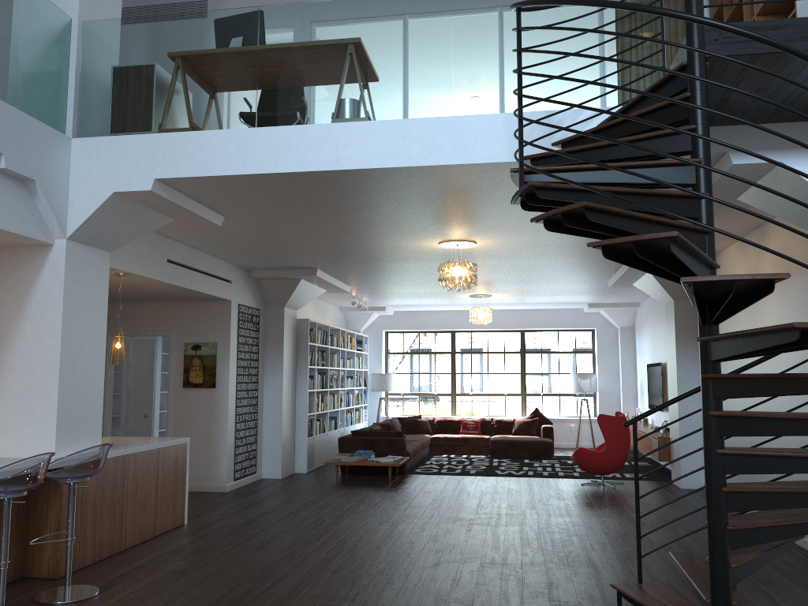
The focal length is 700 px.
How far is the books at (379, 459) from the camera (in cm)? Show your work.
Opposite edges: (368, 461), (394, 459)
Physical size ~ 37.0 cm
Apparent size = sqrt((394 - 368)**2 + (461 - 459)**2) = 26 px
Distance = focal length * physical size / apparent size = 700 * 37.0 / 26 = 996.2 cm
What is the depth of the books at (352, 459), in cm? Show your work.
Opposite edges: (340, 458), (367, 458)
Physical size ~ 39.6 cm
Apparent size = 367 - 340 = 27 px
Distance = focal length * physical size / apparent size = 700 * 39.6 / 27 = 1026.7 cm
